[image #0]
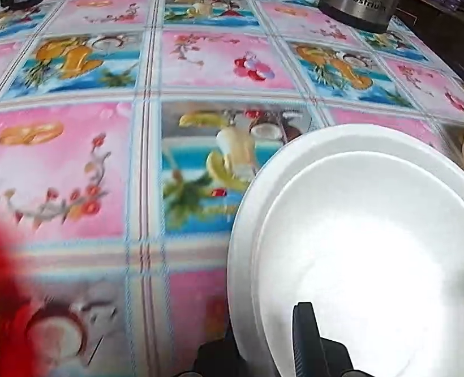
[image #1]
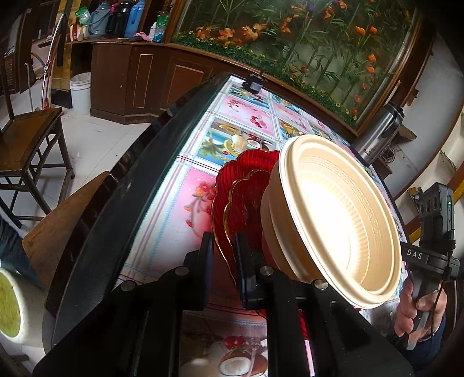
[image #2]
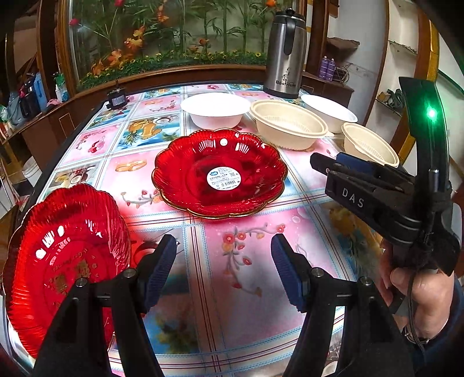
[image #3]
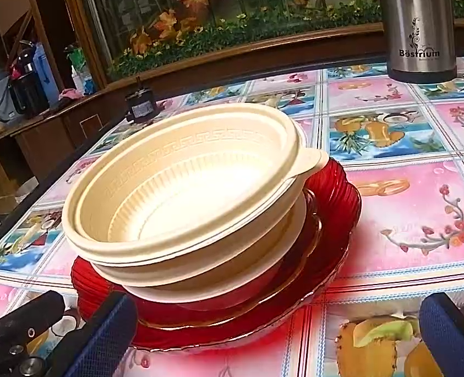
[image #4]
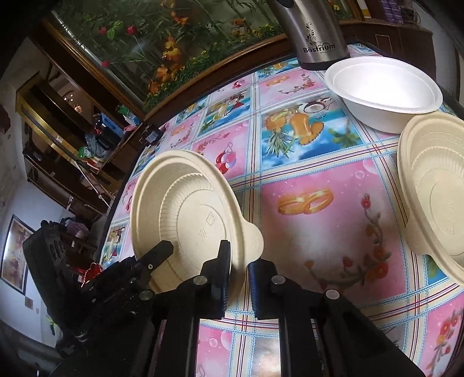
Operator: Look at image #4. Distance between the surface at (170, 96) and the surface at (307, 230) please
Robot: 53.2 inches.
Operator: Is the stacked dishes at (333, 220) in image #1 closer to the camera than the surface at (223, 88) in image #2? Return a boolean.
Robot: True
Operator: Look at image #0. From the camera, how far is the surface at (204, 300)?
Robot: 6.6 inches.
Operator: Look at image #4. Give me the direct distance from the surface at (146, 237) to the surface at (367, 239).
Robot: 8.4 inches.
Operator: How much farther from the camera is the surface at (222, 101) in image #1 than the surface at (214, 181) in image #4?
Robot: 10.3 inches.
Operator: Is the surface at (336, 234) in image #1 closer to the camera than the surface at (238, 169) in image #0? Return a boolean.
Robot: True
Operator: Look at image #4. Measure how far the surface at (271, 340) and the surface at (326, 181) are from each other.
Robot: 6.0 inches.
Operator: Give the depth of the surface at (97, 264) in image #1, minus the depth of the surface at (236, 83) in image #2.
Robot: -19.2 inches.
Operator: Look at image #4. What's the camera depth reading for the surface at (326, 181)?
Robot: 6.2 inches.
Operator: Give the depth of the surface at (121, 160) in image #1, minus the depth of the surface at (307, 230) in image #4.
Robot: 1.5 inches.
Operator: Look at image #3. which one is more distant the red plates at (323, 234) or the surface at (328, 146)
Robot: The surface at (328, 146).
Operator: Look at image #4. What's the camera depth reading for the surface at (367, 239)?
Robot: 4.4 inches.
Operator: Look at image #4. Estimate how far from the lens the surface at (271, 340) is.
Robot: 4.3 inches.
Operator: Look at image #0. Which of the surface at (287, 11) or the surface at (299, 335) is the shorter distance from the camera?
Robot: The surface at (299, 335).
